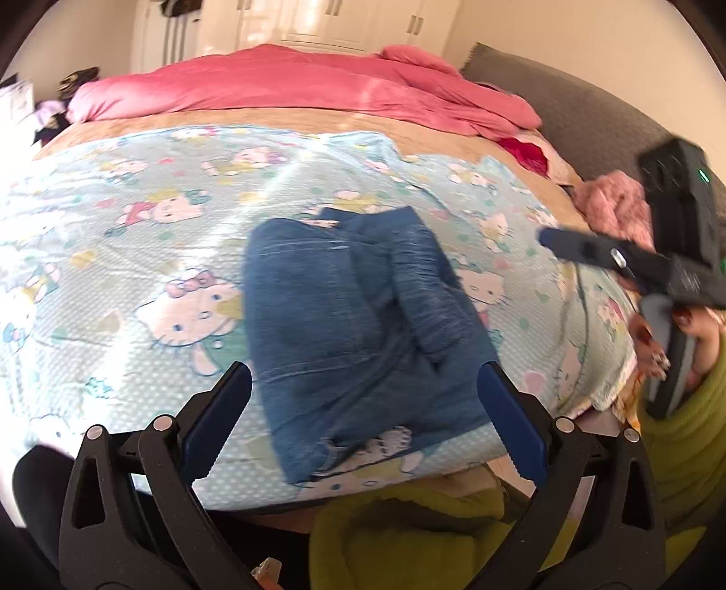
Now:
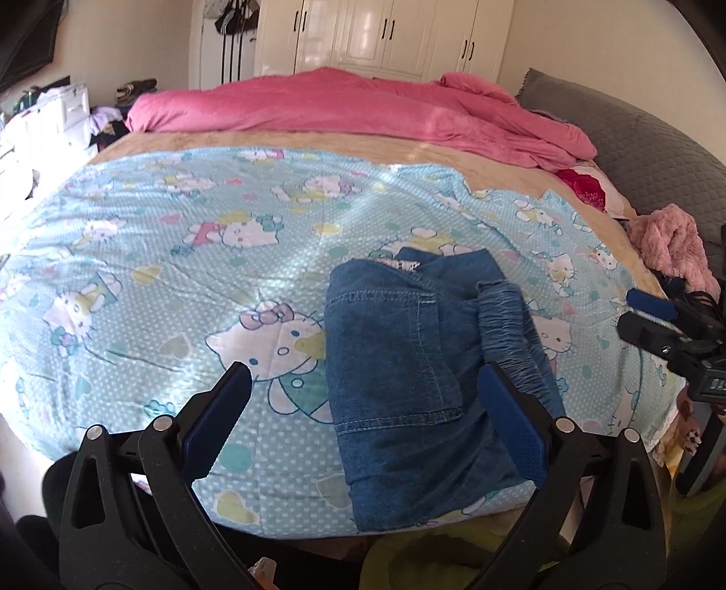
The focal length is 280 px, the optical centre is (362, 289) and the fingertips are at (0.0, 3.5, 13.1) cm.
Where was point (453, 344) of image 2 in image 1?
[368, 284]
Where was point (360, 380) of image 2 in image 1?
[276, 328]
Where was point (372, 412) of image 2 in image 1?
[289, 358]
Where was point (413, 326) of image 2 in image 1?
[326, 269]
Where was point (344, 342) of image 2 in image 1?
[259, 294]
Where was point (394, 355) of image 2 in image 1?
[309, 300]
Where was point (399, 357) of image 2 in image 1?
[313, 302]
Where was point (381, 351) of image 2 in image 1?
[296, 298]
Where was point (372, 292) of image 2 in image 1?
[284, 245]
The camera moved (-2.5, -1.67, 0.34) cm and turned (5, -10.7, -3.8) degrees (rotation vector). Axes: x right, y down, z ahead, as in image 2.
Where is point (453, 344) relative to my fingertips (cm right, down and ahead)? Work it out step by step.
Same point in image 1: (368, 284)
Lens distortion: too large to triangulate
Depth by eye ≈ 18.1 cm
Right of the camera ≈ 6.1 cm
Down from the camera ≈ 3.8 cm
From the fingertips = (right, down, depth) − fingertips = (6.1, 3.8, 18.1) − (0.0, 3.5, 13.1) = (6.1, 0.3, 5.0) cm
Between the fingers? no
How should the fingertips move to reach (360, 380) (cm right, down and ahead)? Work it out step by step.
Same point in image 1: (276, 328)
Lens distortion: too large to triangulate
Depth by eye ≈ 16.0 cm
Right of the camera ≈ -0.1 cm
Down from the camera ≈ 5.4 cm
From the fingertips = (right, down, depth) − fingertips = (-0.1, 5.4, 16.0) − (0.0, 3.5, 13.1) = (-0.1, 1.9, 2.9) cm
Between the fingers? no
